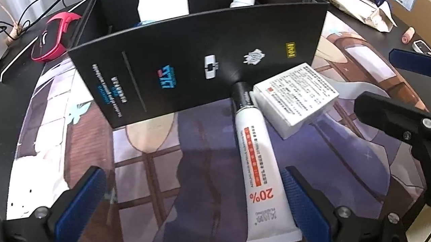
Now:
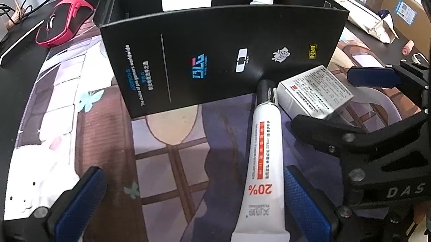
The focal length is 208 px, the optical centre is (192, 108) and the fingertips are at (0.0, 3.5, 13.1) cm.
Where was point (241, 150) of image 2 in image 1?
[215, 156]
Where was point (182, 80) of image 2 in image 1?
[154, 91]
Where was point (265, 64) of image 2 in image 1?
[239, 67]
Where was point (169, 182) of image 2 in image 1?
[144, 189]
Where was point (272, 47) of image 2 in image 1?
[243, 49]
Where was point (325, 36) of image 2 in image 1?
[304, 32]
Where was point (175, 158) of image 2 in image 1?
[149, 166]
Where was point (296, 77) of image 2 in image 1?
[273, 78]
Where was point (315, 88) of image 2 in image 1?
[294, 89]
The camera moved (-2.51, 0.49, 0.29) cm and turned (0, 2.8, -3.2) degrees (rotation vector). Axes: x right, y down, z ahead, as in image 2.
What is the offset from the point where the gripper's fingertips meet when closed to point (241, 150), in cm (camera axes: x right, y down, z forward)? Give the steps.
Match in image 1: (215, 156)
Lens distortion: small
Without the rotation = (215, 156) rotated by (0, -2.8, 3.2) degrees = (202, 157)
Parallax in x = 202 − 241 = -39 px
Pixels from centre = 202 − 192 = 10 px
Depth = (focal length × move right − pixels from centre × move ahead) ÷ parallax = (208 × (-2.51) − 10 × 0.29) ÷ (-39) = (-522.08 − 2.9) ÷ (-39) = -524.98 ÷ (-39) = 13.5 cm
Right of the camera ≈ 3.3 cm
Down from the camera ≈ 2.9 cm
Offset = (right, down, depth) − fingertips = (3.3, 2.9, 13.5) − (0.0, 3.5, 13.1) = (3.3, -0.6, 0.4) cm
Would the fingertips close on that exact spot? maybe
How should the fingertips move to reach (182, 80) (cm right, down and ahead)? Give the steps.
Match in image 1: (154, 91)
Lens distortion: small
Without the rotation = (154, 91) rotated by (0, -2.8, 3.2) degrees = (144, 88)
Parallax in x = 144 − 182 = -38 px
Pixels from centre = 144 − 192 = -48 px
Depth = (focal length × move right − pixels from centre × move ahead) ÷ parallax = (208 × (-2.51) − (-48) × 0.29) ÷ (-38) = (-522.08 − (-13.92)) ÷ (-38) = -508.16 ÷ (-38) = 13.4 cm
Right of the camera = (x − centre x) × depth ÷ focal length = (182 − 192) × 13.4 ÷ 208 = -0.6 cm
Down from the camera = (y − centre y) × depth ÷ focal length = (80 − 108) × 13.4 ÷ 208 = -1.8 cm
Offset = (right, down, depth) − fingertips = (-0.6, -1.8, 13.4) − (0.0, 3.5, 13.1) = (-0.6, -5.3, 0.3) cm
Would the fingertips close on that exact spot? no
